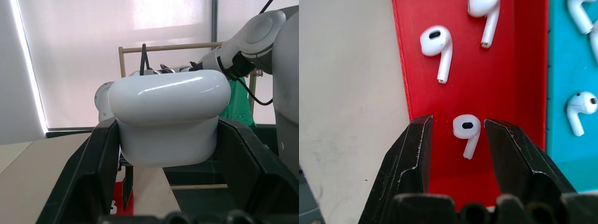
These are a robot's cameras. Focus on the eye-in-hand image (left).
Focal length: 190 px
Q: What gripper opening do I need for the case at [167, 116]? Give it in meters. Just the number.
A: 0.047
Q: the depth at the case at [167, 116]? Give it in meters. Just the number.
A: 0.077
